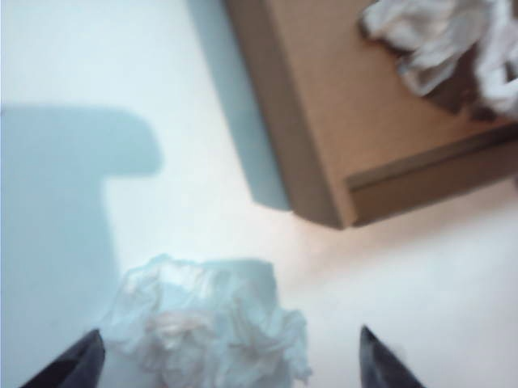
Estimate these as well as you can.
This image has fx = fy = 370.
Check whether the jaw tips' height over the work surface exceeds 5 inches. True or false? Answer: false
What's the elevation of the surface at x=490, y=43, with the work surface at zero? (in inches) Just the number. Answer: 1.2
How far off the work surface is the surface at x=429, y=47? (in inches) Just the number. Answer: 0.8
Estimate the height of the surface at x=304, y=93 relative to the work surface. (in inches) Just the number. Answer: 2.4
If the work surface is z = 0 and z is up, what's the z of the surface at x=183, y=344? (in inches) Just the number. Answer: 0.0
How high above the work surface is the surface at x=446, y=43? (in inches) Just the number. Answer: 1.0
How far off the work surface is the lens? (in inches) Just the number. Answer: 6.2
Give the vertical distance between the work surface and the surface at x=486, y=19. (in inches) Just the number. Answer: 1.2
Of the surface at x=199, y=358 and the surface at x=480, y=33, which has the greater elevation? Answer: surface at x=480, y=33
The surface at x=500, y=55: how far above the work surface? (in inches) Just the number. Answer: 1.1
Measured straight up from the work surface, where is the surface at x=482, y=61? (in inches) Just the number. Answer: 1.3
